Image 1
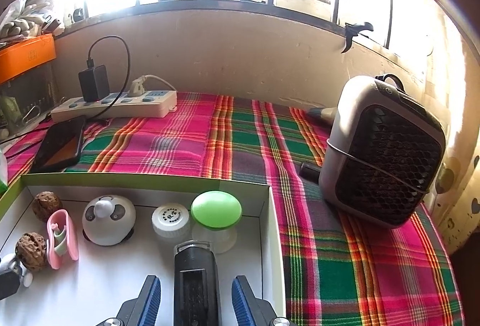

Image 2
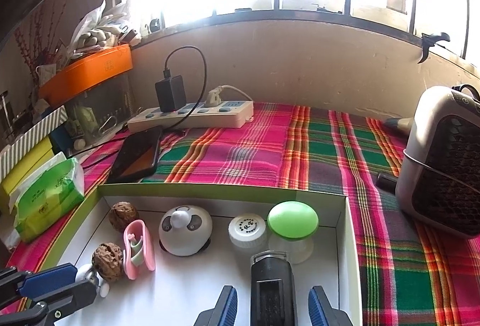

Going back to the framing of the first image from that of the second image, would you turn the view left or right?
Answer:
Right.
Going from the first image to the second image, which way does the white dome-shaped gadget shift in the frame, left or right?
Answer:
Right.
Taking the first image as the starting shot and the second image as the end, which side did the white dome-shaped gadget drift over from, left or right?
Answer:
Left.
